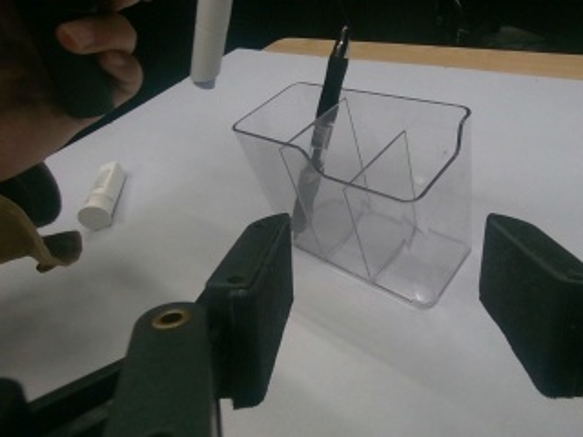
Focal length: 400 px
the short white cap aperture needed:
0.028 meters.
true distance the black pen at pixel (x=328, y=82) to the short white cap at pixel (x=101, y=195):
0.271 meters.
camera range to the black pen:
0.237 meters.
